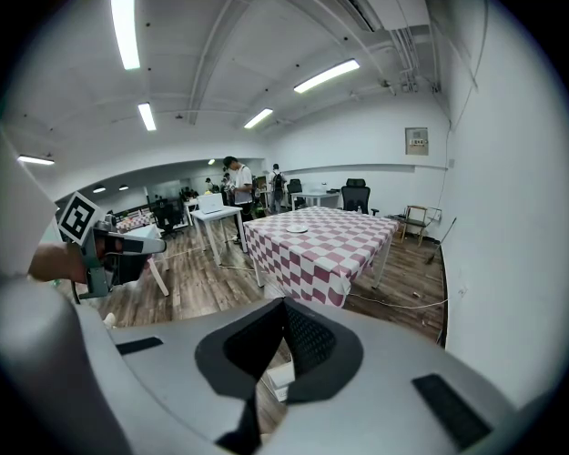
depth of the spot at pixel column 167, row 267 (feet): 6
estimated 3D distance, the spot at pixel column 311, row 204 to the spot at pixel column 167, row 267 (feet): 13
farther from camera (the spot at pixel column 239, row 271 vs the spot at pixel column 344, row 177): spot at pixel column 344, row 177
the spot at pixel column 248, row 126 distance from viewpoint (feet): 11
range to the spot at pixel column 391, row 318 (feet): 3
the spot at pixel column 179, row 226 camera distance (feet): 13
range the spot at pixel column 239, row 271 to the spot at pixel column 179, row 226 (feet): 12
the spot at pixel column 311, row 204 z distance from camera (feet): 15
